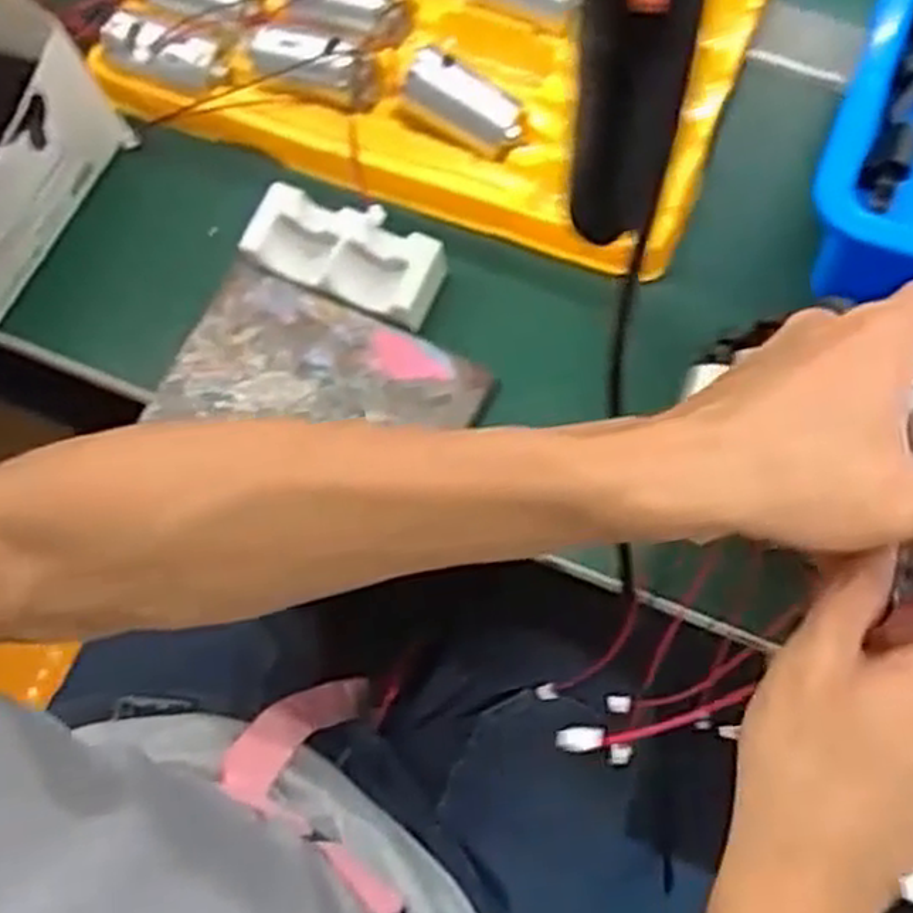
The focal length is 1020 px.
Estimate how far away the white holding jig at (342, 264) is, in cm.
50.9
